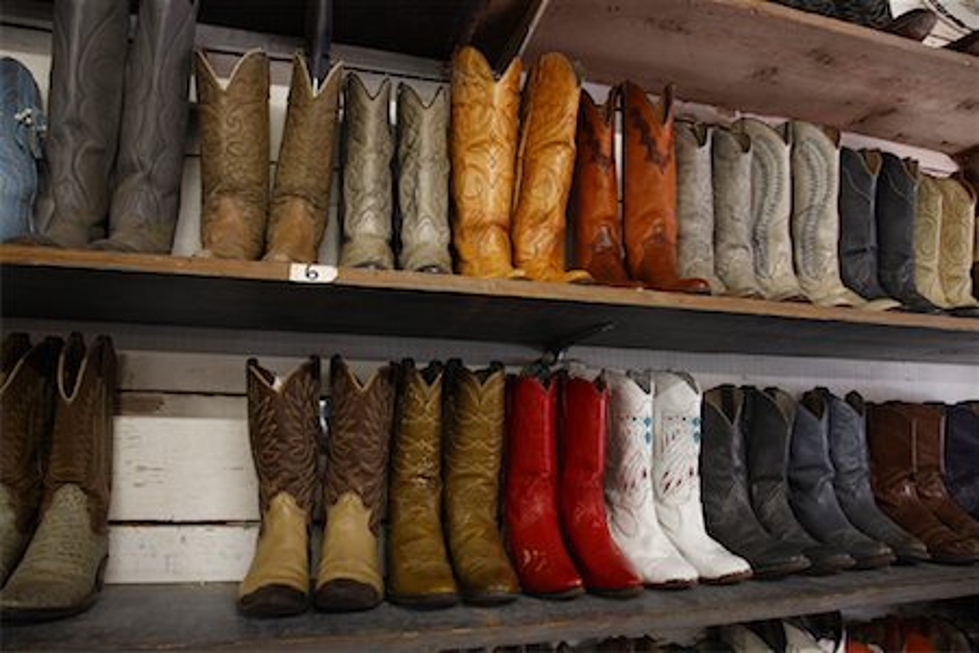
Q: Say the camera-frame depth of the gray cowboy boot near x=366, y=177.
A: 141 cm
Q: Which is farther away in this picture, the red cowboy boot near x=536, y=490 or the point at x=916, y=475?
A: the point at x=916, y=475
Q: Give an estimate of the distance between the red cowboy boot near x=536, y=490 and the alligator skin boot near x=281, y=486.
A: 38 cm
